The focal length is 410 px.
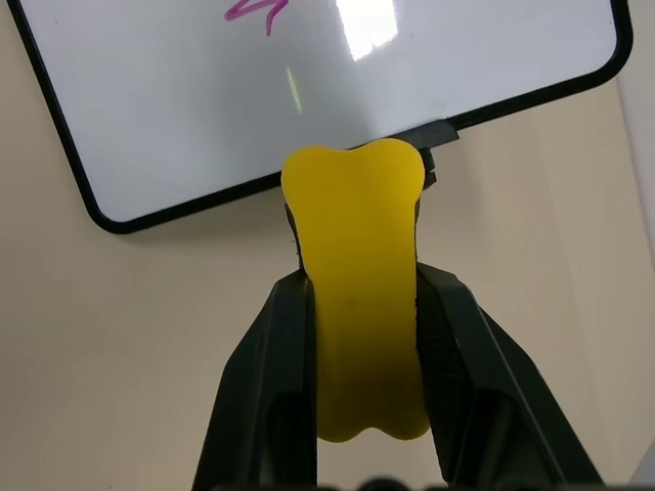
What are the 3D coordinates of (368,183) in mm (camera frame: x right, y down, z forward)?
(10, -13, 88)

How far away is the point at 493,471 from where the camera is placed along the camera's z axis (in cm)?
6.4

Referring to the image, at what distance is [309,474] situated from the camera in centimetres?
6.7

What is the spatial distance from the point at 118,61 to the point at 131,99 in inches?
0.55

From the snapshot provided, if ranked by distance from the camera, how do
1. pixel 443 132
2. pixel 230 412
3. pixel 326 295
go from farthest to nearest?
pixel 443 132 → pixel 326 295 → pixel 230 412

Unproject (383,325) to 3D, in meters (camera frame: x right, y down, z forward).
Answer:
(0.012, 0.016, 0.082)

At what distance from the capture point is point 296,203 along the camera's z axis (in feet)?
0.290

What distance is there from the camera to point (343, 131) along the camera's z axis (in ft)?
0.480

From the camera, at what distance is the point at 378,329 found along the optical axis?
8.2 cm

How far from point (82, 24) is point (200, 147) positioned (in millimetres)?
61

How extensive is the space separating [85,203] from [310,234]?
0.123 m

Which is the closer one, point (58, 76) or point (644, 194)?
point (58, 76)

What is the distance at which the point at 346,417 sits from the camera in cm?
8.4

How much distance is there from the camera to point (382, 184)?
0.088m

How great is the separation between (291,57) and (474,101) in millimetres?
65

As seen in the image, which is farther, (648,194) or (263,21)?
(648,194)

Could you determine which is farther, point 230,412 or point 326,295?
point 326,295

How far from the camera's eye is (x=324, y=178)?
0.291 feet

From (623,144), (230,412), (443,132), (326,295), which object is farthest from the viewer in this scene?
(623,144)

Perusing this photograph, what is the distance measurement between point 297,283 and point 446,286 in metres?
0.029

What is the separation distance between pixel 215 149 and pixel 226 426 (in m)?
0.117

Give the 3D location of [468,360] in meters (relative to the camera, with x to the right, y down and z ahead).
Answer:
(0.023, 0.018, 0.063)

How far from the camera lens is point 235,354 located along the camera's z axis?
2.69 inches
